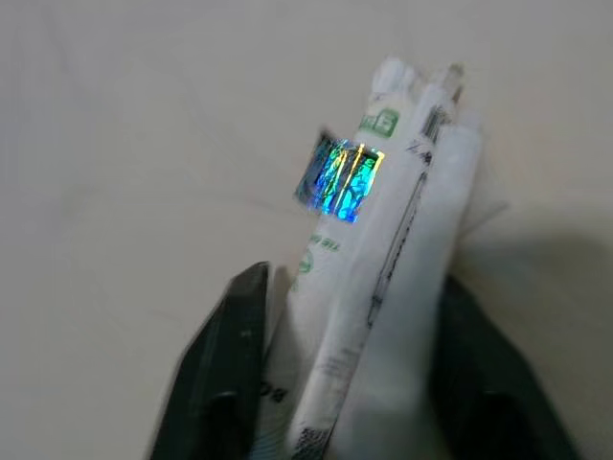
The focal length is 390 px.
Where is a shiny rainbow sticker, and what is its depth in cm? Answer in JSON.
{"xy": [343, 172], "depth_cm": 9.5}
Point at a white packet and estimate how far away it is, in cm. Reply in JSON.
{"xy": [384, 250], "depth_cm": 8.8}
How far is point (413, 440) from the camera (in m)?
0.08
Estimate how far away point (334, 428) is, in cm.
7.8
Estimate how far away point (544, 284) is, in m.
0.09
